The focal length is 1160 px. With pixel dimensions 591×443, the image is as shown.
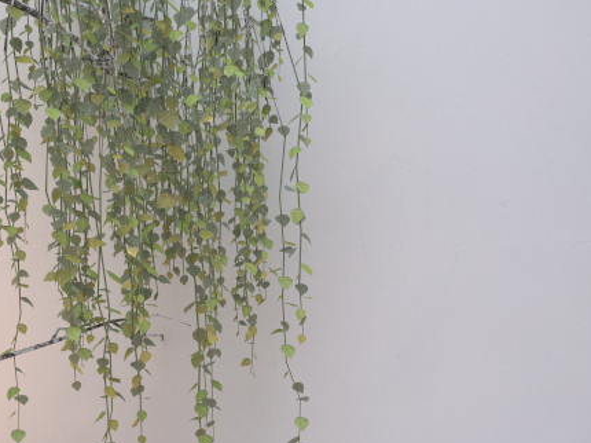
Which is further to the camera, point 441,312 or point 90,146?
point 441,312

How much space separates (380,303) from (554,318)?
0.41m

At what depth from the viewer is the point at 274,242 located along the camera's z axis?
9.09 ft

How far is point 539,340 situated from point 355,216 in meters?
0.51

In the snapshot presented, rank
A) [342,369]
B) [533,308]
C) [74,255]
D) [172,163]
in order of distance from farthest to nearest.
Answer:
[342,369]
[533,308]
[172,163]
[74,255]

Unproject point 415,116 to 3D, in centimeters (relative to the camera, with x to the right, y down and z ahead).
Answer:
(26, -23, 264)

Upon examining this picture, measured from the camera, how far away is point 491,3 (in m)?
2.58

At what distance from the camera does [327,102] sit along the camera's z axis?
8.91 ft

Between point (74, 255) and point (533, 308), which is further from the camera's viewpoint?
point (533, 308)

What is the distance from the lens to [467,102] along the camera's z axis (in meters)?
2.60

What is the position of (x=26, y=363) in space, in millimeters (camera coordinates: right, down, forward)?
(-654, 360, 3014)

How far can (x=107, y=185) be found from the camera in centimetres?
263

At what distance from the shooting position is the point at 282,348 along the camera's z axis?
2.34 m

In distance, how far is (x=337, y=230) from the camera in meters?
2.72

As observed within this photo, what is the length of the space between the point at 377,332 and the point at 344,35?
2.18ft

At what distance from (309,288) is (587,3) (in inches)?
34.6

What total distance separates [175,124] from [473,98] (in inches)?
28.0

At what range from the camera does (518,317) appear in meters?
2.56

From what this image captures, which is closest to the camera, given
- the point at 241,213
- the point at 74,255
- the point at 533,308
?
the point at 74,255

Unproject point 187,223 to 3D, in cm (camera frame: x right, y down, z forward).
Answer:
(-21, 1, 236)

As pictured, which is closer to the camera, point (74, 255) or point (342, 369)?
point (74, 255)

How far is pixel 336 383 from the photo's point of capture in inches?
107

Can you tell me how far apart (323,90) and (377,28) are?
0.18 meters
